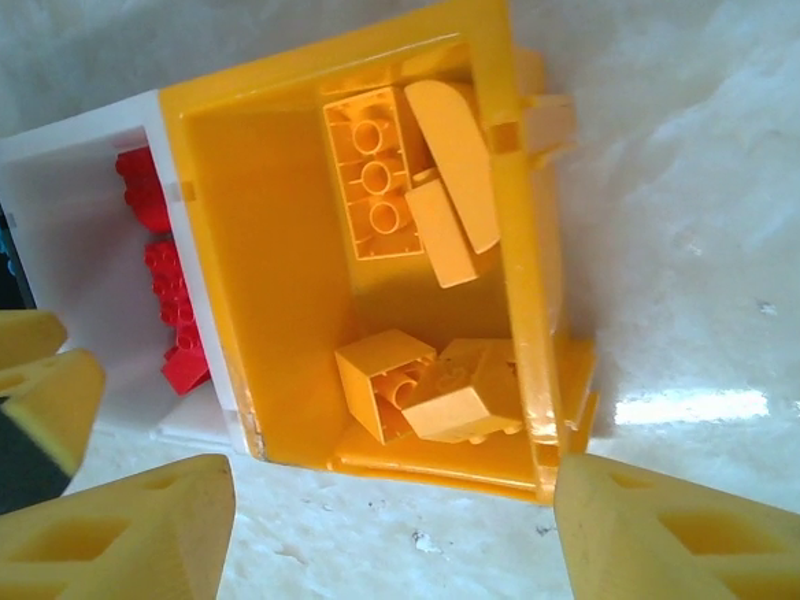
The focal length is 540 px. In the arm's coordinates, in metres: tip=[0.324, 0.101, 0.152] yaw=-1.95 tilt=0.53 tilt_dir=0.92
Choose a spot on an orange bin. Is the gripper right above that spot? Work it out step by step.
Orange bin: at (226, 284)
Spot straight below the gripper: (510, 342)
Error right in the image ~ -0.105 m
Error up in the image ~ 0.000 m
Image right, in the arm's axes = (cos(yaw), sin(yaw)) = (cos(-1.95), sin(-1.95)) = (-0.370, -0.929)
Image up, in the arm's axes = (-sin(yaw), cos(yaw)) = (0.929, -0.370)
Move = error right * image right + error up * image up = -0.105 * (-0.370, -0.929) + 0.000 * (0.929, -0.370) = (0.039, 0.098) m
Target = tip + move = (0.324, 0.101) + (0.039, 0.098) = (0.363, 0.199) m
Distance to move = sqrt(0.039**2 + 0.098**2) = 0.105 m
Lined up (within 0.02 m)? 0.105 >= 0.02, so no
